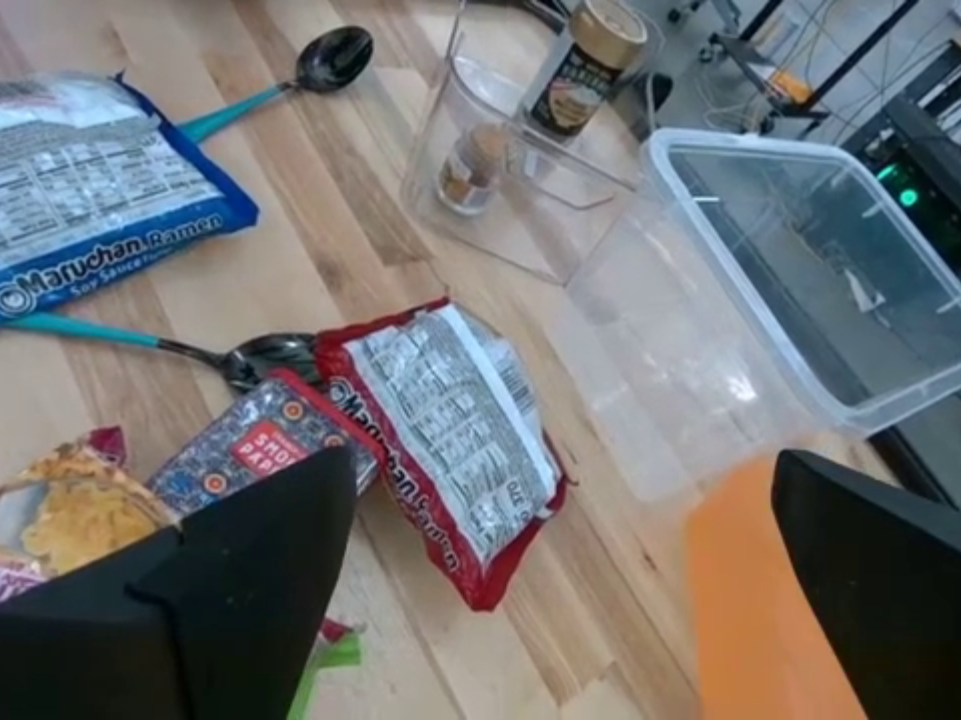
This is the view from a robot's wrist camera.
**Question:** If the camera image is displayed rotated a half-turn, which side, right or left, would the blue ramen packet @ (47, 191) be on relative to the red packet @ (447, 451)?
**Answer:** right

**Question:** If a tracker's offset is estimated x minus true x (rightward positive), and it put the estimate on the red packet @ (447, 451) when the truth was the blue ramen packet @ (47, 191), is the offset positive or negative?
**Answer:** positive

